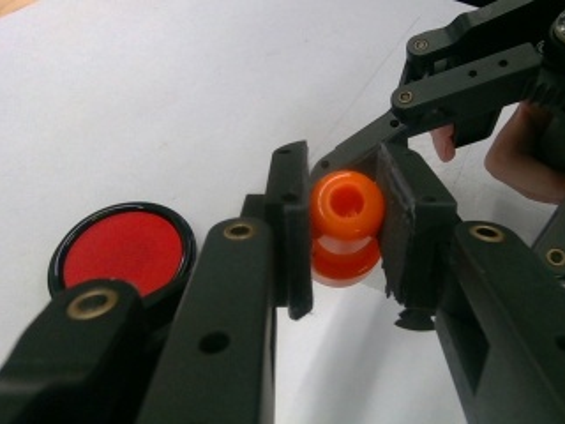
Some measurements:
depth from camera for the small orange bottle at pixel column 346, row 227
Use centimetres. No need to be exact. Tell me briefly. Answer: Approximately 10 centimetres.
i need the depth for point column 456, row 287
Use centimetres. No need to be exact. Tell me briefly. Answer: 8 centimetres from the camera.
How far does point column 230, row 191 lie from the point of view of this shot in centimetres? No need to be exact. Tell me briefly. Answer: Point column 230, row 191 sits about 24 centimetres away.
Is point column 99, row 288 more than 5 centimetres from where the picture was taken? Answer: Yes
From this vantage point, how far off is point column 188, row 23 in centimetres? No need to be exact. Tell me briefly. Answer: Roughly 35 centimetres from the viewpoint.
